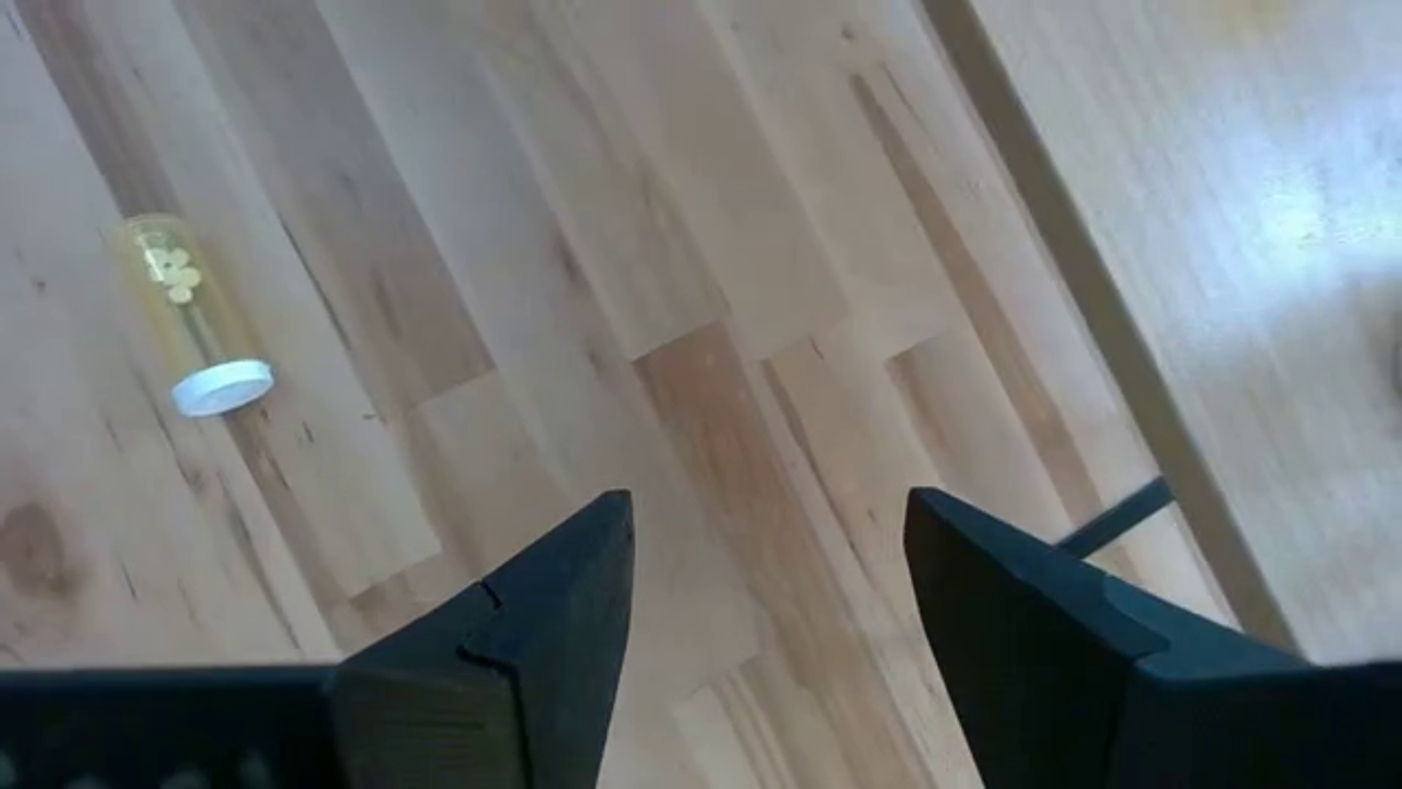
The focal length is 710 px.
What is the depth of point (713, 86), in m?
0.287
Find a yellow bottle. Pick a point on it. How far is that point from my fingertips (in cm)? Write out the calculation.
Where the fingertips would meet: pixel (784, 516), depth: about 10.9 cm
Yellow bottle: pixel (222, 380), depth: about 22.0 cm
Forward = object depth - fingertip depth = 22.0 - 10.9 = 11.1 cm
Right of the fingertips: about -16.5 cm
Down from the fingertips: about -2.3 cm
Straight-line distance = sqrt(forward^2 + right^2 + down^2) = sqrt(11.1^2 + (-16.5)^2 + (-2.3)^2) = 20.0 cm
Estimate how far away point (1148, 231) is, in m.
0.142
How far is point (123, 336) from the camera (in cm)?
23.4
